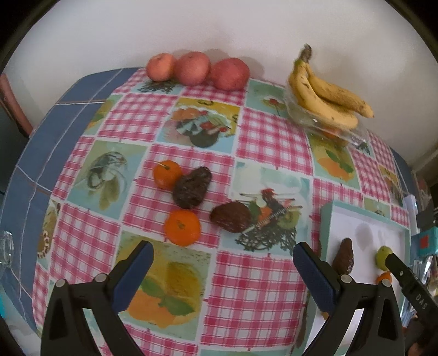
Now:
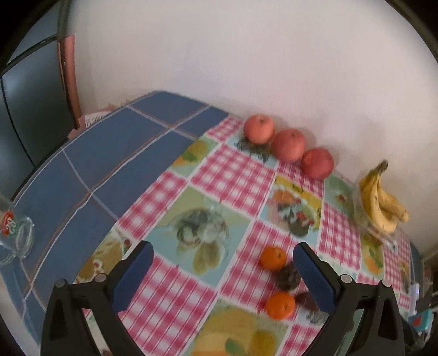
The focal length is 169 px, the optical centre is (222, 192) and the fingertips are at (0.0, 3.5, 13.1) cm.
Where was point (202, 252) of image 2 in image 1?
[105, 190]
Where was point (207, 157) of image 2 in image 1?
[112, 110]
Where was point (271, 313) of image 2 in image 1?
[172, 238]
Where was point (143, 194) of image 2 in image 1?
[66, 163]
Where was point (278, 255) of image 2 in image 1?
[165, 167]
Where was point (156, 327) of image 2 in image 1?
[84, 273]
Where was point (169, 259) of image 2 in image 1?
[82, 206]
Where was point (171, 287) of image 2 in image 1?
[86, 231]
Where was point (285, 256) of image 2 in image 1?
[180, 168]
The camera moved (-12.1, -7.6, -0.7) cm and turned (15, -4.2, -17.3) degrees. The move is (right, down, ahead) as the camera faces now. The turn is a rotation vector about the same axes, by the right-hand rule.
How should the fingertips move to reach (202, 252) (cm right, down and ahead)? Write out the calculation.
Same point in image 1: (105, 190)
Lens distortion: too large to triangulate
Estimated depth ≈ 21.3 cm
Right of the camera ≈ -2.6 cm
Down from the camera ≈ 7.9 cm
Offset = (right, down, depth) - fingertips = (-2.6, 7.9, 21.3) - (0.0, 3.5, 13.1) = (-2.6, 4.4, 8.2) cm
Between the fingers? no
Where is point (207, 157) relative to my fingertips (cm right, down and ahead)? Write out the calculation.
Same point in image 1: (112, 110)
Lens distortion: too large to triangulate
Estimated depth ≈ 30.9 cm
Right of the camera ≈ -2.6 cm
Down from the camera ≈ -6.6 cm
Offset = (right, down, depth) - fingertips = (-2.6, -6.6, 30.9) - (0.0, 3.5, 13.1) = (-2.6, -10.1, 17.8) cm
Between the fingers? no
